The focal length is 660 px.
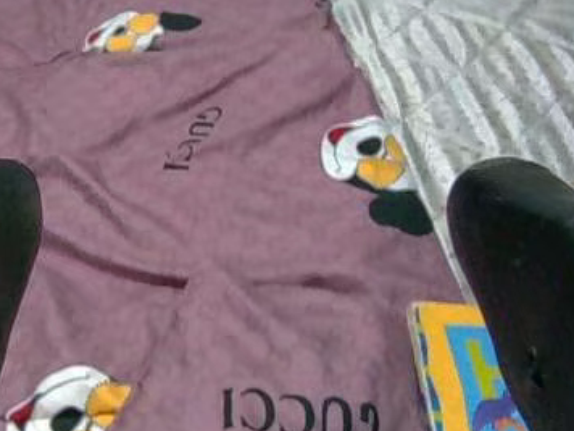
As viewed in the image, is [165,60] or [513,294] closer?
[513,294]

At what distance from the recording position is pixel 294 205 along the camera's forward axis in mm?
517

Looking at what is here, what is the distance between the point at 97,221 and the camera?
50.8 cm

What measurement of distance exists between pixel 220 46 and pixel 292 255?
292mm

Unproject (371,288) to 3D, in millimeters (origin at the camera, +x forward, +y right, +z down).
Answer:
(452, 55, 48)

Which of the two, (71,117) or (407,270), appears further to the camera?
(71,117)

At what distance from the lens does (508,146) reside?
58.4 cm

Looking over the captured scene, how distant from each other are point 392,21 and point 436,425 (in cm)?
47.2

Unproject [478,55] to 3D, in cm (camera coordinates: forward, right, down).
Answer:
(67.6, 19.1, -16.2)

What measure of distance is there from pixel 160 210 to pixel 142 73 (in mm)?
194

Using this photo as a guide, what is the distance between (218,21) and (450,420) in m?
0.483

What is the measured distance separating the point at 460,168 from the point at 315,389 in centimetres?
27.4

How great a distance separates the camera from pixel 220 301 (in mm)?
407

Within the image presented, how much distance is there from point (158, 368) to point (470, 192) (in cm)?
31.1

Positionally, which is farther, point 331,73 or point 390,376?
point 331,73

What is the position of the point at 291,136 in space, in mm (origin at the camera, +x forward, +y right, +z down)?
(571, 2, -69)

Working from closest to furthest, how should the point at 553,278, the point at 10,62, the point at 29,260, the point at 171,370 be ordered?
the point at 553,278 → the point at 29,260 → the point at 171,370 → the point at 10,62

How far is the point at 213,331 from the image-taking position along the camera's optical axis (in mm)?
393

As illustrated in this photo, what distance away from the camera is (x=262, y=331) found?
0.390m

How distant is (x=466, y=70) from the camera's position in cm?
66.0

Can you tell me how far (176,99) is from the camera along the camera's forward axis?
0.611 metres

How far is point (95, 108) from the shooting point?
0.609 meters

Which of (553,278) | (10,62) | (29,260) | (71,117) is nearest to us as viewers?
(553,278)
